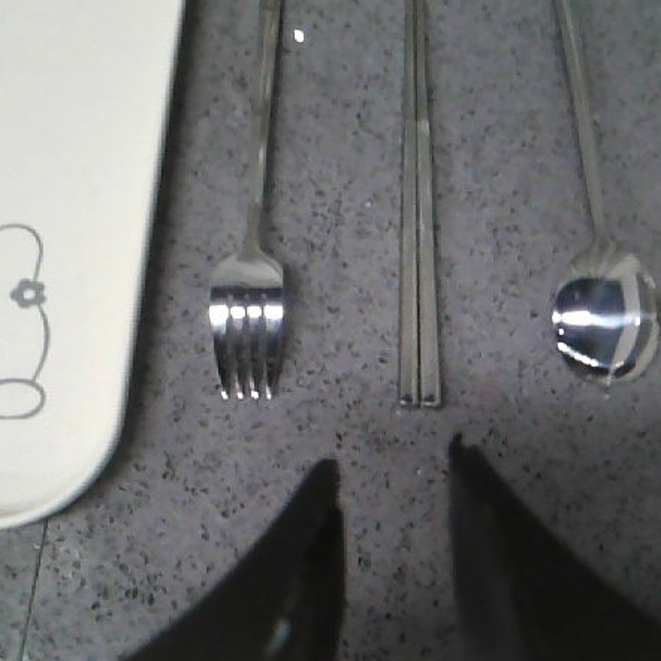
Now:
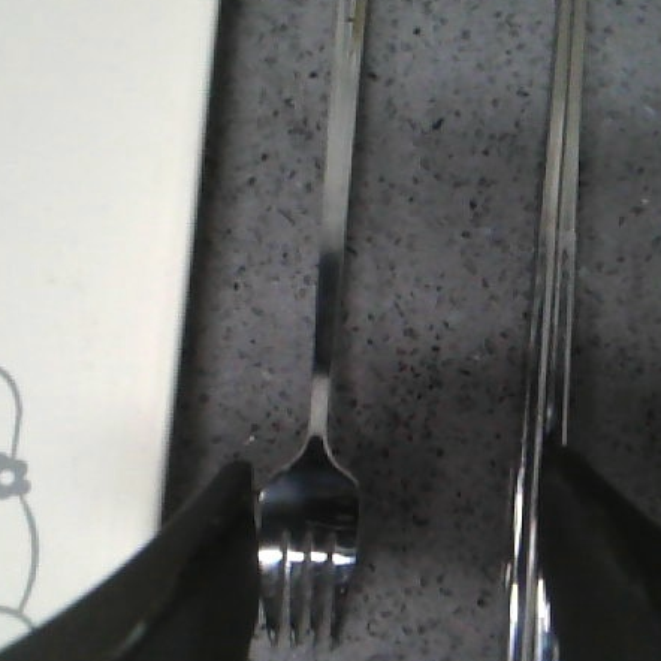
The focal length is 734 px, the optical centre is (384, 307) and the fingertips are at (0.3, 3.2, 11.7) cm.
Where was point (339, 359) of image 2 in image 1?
[270, 212]
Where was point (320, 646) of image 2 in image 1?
[261, 396]
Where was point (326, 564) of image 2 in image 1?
[261, 319]
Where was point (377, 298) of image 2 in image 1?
[295, 174]
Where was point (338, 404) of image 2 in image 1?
[270, 239]
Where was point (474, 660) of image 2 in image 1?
[380, 399]
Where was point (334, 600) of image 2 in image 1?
[268, 351]
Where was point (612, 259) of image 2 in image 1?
[458, 141]
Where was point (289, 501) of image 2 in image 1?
[232, 284]
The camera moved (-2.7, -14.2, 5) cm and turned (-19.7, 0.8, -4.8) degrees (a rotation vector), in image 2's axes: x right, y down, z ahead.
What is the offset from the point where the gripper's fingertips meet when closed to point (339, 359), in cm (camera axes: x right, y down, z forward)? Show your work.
Same point in image 1: (270, 212)
Lens distortion: small
Corrected for the turn = (270, 212) rotated by (19.7, -0.8, 4.8) degrees = (266, -80)
Disparity in y = -80 - 359 = -439 px
Pixels from centre = -80 - 307 = -387 px
Depth = (focal length * move down - pixels from centre * move ahead) / disparity = (734 * (-14.2) - (-387) * 5) / (-439) = (-10422.8 - (-1935)) / (-439) = -8487.8 / (-439) = 19.3 cm
Right of the camera = (x - centre x) * depth / focal length = (339 - 384) * 19.3 / 734 = -1.2 cm
Down from the camera = (y - centre y) * depth / focal length = (359 - 307) * 19.3 / 734 = 1.4 cm
From the fingertips = (right, down, depth) - fingertips = (-1.2, 1.4, 19.3) - (0.3, 3.2, 11.7) = (-1.5, -1.8, 7.6) cm
Between the fingers? no
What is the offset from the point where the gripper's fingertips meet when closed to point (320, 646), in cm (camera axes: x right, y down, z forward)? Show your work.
Same point in image 1: (261, 396)
Lens distortion: small
Corrected for the turn = (261, 396) rotated by (19.7, -0.8, 4.8) degrees = (251, 129)
Disparity in y = 129 - 646 = -517 px
Pixels from centre = 129 - 307 = -178 px
Depth = (focal length * move down - pixels from centre * move ahead) / disparity = (734 * (-14.2) - (-178) * 5) / (-517) = (-10422.8 - (-890)) / (-517) = -9532.8 / (-517) = 18.4 cm
Right of the camera = (x - centre x) * depth / focal length = (320 - 384) * 18.4 / 734 = -1.6 cm
Down from the camera = (y - centre y) * depth / focal length = (646 - 307) * 18.4 / 734 = 8.5 cm
From the fingertips = (right, down, depth) - fingertips = (-1.6, 8.5, 18.4) - (0.3, 3.2, 11.7) = (-1.9, 5.3, 6.7) cm
Between the fingers? no
